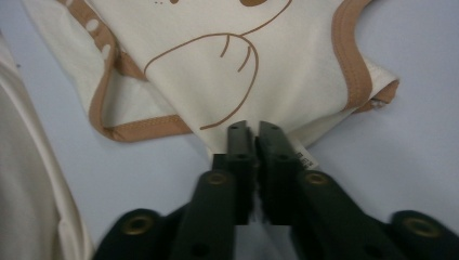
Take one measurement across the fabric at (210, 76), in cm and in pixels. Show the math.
True size ≈ 17.3 cm
Endpoints: (73, 76), (394, 76)
Size in the image = 394 − 73 = 321 px
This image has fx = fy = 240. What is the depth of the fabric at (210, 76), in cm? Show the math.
Distance from the camera = focal length × true size ÷ size in the image = 240 × 17.3 ÷ 321 = 12.9 cm
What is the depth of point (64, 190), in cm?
14.9
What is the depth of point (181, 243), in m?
0.051
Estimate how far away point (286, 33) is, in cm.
13.0
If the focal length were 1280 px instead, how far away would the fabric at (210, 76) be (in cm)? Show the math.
Distance from the camera = focal length × true size ÷ size in the image = 1280 × 17.3 ÷ 321 = 69.0 cm
